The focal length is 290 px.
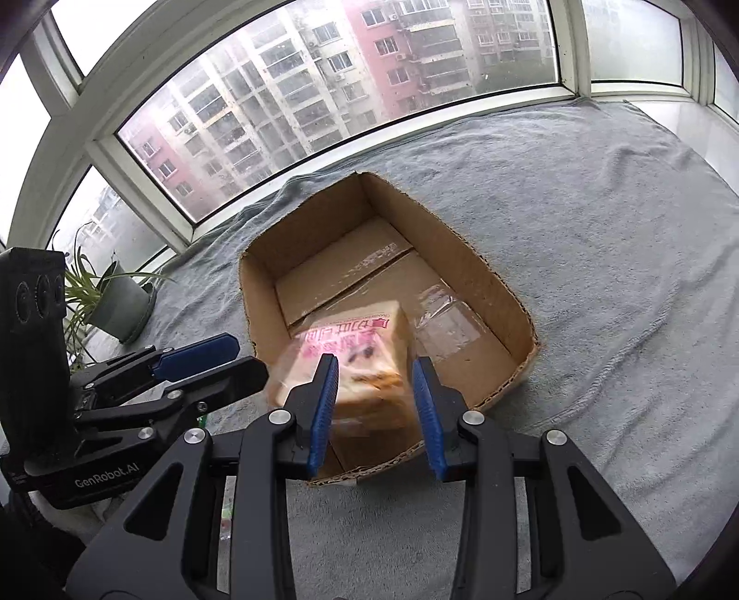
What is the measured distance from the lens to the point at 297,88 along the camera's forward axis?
365 mm

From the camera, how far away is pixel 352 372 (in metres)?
0.177

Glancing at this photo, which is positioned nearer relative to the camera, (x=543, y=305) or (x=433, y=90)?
(x=543, y=305)

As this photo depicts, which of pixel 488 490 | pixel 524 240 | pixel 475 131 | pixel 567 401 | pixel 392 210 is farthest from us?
pixel 475 131

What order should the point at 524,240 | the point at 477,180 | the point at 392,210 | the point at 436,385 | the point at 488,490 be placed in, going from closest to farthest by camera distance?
the point at 488,490 < the point at 436,385 < the point at 524,240 < the point at 392,210 < the point at 477,180

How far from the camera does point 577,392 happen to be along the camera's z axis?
15.6 cm

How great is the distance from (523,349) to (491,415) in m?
0.052

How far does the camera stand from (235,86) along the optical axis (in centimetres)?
33.2

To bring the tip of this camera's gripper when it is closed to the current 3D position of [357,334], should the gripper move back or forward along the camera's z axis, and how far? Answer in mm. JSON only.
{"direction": "forward", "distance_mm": 69}

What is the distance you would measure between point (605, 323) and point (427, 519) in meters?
0.202

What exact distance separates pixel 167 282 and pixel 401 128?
54.1 centimetres

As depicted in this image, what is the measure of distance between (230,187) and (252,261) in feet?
0.918

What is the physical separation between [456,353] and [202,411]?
176mm

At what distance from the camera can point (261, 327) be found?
0.782 ft

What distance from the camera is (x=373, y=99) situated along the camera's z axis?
40.3cm

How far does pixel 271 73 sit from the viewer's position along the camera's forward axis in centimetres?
33.3

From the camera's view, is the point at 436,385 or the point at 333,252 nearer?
the point at 436,385

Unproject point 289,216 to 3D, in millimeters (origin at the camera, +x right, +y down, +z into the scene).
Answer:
(-89, -83, 297)

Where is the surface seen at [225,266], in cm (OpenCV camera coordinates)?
(-22.9, -4.1, 40.8)

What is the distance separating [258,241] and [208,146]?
0.283 metres

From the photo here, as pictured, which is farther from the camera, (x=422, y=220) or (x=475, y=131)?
(x=475, y=131)

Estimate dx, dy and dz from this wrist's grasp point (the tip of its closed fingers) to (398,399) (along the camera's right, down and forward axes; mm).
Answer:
(15, 27, 29)

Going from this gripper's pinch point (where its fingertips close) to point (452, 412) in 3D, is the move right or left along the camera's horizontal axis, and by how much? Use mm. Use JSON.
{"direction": "right", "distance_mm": 25}

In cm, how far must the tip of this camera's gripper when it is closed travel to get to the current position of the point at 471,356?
10.5

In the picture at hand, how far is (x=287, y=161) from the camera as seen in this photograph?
1.519ft

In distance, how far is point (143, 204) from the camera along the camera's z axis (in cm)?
39.2

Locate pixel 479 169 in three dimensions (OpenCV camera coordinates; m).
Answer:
(0.141, -0.159, 0.326)
